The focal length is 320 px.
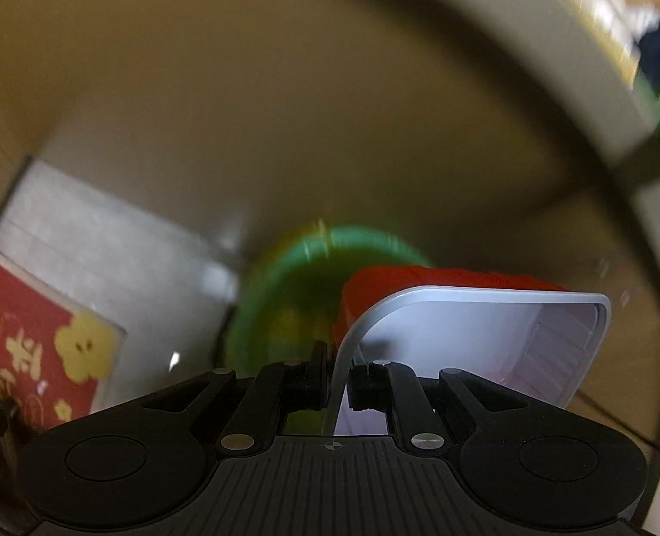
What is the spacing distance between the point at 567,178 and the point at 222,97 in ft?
0.911

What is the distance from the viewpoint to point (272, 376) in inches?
3.68

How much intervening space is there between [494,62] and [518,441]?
0.194 m

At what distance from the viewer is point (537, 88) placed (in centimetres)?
14.7

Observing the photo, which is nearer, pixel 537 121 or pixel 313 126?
pixel 537 121

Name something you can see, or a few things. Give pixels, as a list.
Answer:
- blurred round green container (288, 305)
- white plastic tray (482, 331)
- red flowered mat (38, 331)

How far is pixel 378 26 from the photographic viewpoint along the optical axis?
0.498 ft

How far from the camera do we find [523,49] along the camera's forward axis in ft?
0.414

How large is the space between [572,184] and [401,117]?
0.511 ft

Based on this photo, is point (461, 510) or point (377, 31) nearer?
point (461, 510)

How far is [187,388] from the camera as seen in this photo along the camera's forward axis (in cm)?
8.0

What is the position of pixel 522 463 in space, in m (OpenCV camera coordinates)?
(0.038, 0.038, 0.046)

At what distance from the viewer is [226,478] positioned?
0.158ft

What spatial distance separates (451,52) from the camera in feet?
0.501

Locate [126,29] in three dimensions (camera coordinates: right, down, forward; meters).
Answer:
(-0.150, -0.176, 0.152)

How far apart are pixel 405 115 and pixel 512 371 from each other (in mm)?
194

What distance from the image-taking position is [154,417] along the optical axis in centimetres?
6.3

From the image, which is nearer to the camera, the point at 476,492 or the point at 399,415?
the point at 476,492
